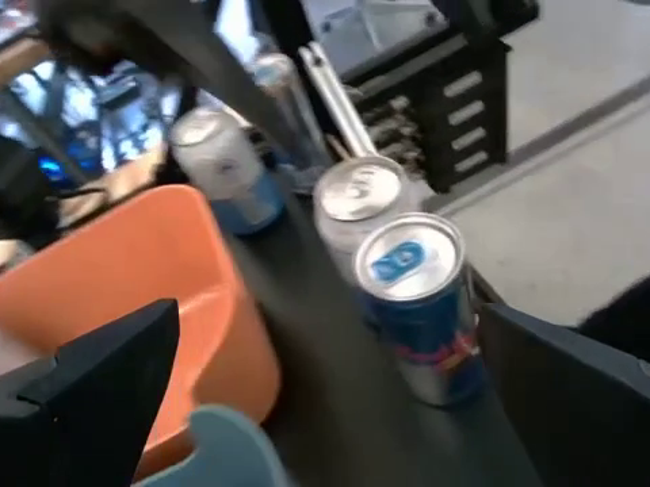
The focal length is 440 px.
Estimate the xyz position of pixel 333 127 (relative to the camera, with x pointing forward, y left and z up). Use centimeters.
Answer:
(46.9, -0.8, 12.3)

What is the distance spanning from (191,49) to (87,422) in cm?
12.4

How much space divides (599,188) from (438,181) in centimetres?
95.3

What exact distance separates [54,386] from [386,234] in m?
0.177

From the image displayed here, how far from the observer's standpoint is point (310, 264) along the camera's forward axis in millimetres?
403

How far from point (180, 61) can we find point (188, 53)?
0.022 metres

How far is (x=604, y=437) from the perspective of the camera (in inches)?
2.85

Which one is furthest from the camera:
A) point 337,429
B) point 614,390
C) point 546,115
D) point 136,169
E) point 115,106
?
point 115,106

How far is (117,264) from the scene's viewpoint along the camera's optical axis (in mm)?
368

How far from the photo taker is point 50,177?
19.03 inches

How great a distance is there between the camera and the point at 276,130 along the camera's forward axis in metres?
0.160

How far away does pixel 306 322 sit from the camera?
0.364m

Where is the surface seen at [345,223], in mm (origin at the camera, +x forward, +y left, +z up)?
(256, -11, 11)

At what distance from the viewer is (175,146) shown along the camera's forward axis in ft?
1.237

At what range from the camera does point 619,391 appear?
0.228 ft

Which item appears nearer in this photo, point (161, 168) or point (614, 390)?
point (614, 390)

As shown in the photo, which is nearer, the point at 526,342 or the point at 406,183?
the point at 526,342
